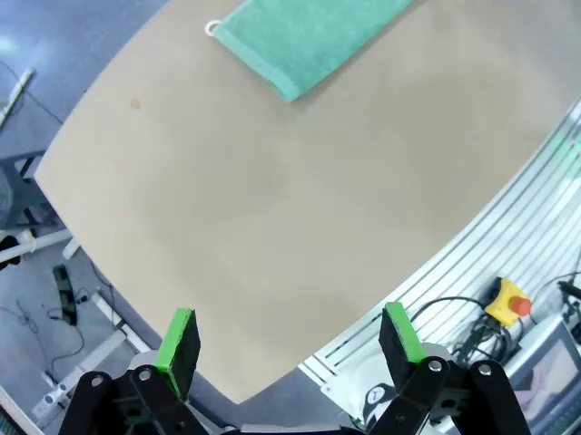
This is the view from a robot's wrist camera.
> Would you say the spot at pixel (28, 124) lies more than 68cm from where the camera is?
Yes.
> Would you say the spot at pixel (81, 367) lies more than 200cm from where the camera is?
No.
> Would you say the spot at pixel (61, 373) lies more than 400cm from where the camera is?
No.
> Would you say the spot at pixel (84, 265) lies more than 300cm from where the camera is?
No.
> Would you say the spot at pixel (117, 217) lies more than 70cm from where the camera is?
No.
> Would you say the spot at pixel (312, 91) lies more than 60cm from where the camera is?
No.
